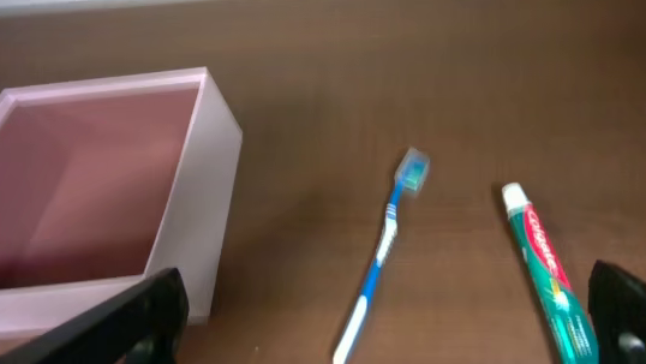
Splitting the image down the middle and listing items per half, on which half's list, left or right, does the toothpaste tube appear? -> Right
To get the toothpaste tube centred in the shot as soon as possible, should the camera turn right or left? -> Right
